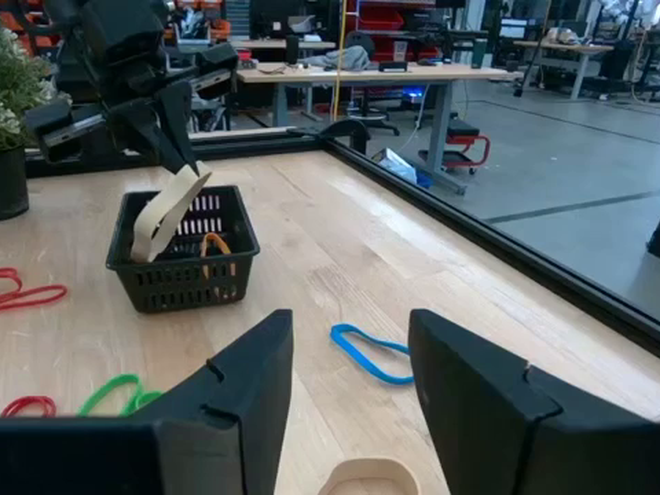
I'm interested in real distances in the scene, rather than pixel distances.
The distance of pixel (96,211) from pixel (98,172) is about 16 centimetres.
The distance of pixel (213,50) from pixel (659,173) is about 426 centimetres.
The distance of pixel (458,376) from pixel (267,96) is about 321 centimetres.
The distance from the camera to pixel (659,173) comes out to 365 centimetres.
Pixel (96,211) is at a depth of 52 centimetres.
